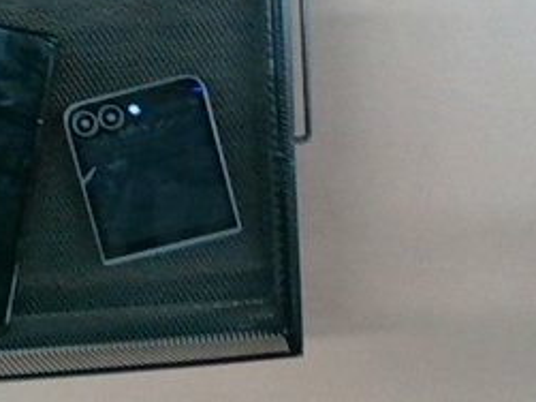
The small squarish black phone at (148, 159) — how wide is it in reality?
A) 7.1 centimetres
B) 11.9 centimetres
A

